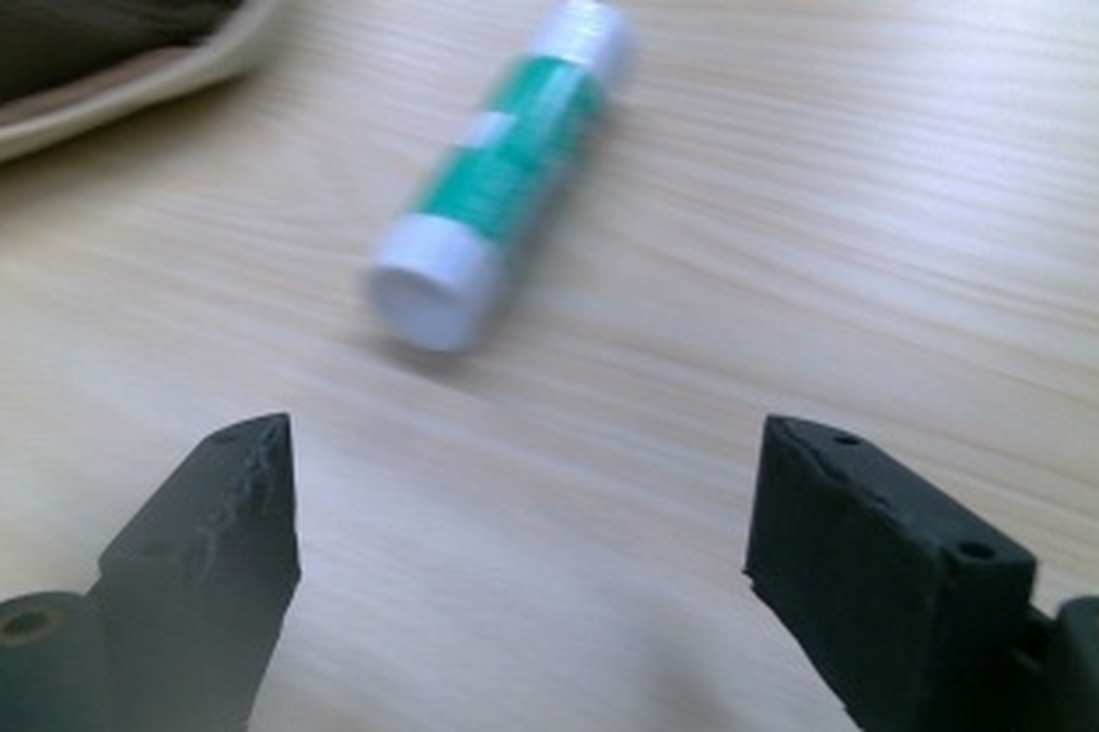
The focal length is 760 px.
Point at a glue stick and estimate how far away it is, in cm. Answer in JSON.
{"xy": [439, 274], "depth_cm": 14.8}
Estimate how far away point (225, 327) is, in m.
0.171
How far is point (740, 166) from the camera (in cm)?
19.3
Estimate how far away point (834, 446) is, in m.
0.087
